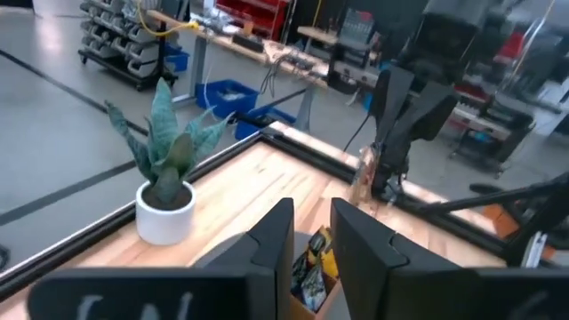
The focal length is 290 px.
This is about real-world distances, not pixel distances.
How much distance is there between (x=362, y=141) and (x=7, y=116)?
3.165m

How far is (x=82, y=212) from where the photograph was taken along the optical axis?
149.8 cm

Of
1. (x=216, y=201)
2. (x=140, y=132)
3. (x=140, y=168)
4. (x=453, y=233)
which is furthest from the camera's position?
(x=140, y=132)

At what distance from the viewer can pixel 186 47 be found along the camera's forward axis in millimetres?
3677

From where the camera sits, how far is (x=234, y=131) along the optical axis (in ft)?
8.746

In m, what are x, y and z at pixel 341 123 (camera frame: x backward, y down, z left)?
(-3.704, -0.509, -0.707)

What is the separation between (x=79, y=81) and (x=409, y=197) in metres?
3.130

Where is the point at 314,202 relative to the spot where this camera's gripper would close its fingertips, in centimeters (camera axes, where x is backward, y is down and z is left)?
(-59.1, 7.7, -5.6)

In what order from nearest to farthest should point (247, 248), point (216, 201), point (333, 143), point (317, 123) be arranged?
point (247, 248), point (216, 201), point (333, 143), point (317, 123)

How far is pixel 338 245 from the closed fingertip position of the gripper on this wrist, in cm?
2.1

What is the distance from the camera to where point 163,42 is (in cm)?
281.4

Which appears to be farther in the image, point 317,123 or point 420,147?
point 420,147

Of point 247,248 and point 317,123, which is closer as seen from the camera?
point 247,248

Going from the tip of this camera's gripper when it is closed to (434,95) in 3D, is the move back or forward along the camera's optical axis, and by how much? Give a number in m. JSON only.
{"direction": "forward", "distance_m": 0.134}

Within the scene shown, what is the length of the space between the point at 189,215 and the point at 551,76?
4378mm

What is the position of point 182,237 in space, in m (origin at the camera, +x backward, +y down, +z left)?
(-0.495, 0.130, 0.180)

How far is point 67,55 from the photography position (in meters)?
3.102

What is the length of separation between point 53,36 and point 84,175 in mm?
2885

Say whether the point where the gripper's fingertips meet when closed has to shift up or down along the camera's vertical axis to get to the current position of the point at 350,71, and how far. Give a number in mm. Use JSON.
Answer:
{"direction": "up", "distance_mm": 113}

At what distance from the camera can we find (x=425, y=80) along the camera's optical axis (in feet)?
0.858

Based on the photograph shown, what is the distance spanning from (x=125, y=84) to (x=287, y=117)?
1692 mm

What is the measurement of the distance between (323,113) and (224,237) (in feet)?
11.197

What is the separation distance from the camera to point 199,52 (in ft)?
9.250

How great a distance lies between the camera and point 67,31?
372.4 cm

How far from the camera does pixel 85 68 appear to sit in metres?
2.968

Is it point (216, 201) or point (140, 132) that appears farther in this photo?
point (140, 132)

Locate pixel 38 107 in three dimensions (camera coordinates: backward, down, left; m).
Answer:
(-2.192, -0.428, 1.911)
